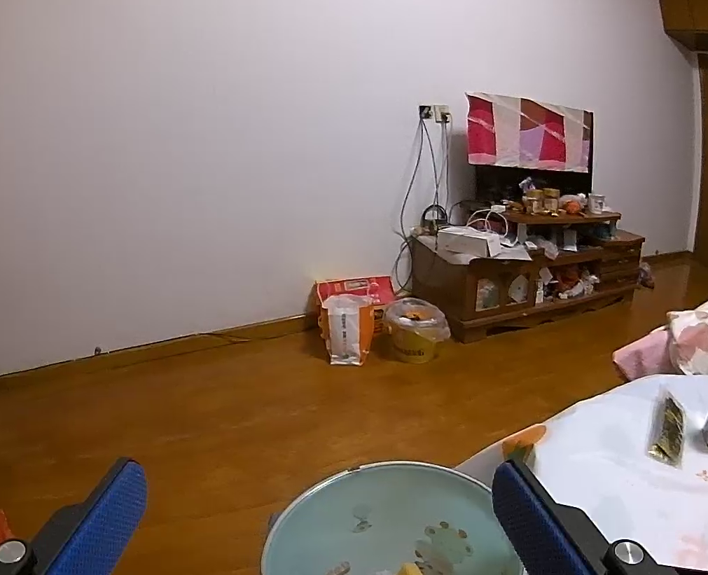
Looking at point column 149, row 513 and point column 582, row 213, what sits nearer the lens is point column 149, row 513.
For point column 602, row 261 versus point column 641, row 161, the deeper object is point column 641, row 161.
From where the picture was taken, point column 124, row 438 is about 4 feet away.
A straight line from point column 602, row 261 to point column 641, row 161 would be 4 feet long.
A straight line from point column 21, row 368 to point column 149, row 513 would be 4 feet long.
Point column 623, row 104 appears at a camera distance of 8 feet.
